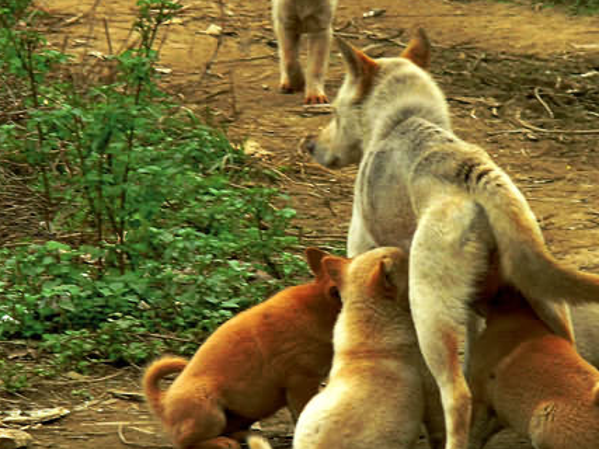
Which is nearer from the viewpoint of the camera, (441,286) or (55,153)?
(441,286)

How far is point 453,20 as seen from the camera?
2520 centimetres

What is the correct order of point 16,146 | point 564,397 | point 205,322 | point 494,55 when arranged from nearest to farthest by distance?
point 564,397, point 205,322, point 16,146, point 494,55

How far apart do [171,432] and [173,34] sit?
42.4ft

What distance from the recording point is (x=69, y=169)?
16403mm

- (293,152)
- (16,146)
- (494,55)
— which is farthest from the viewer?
(494,55)

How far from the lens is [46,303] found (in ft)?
44.8

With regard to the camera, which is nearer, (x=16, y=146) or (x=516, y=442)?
(x=516, y=442)

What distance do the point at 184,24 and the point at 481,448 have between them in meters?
13.7

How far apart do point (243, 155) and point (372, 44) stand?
18.7 feet

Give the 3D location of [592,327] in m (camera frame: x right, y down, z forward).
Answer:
(1.13, 0.40, 11.52)

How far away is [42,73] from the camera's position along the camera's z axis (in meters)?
17.3

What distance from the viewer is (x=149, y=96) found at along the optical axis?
15.4 metres

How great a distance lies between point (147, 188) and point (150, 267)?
2.89 ft

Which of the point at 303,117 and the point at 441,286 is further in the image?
the point at 303,117

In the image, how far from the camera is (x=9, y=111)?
54.9 feet

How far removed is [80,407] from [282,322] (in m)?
1.11

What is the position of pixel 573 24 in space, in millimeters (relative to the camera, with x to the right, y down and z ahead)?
(2268, -1658, 24849)

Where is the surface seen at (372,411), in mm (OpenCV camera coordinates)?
(259, 665, 10660)

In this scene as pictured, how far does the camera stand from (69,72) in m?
19.8

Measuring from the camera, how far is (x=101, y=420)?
12.1 m

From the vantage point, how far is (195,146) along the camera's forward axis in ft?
56.0

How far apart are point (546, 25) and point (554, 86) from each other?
2971 mm
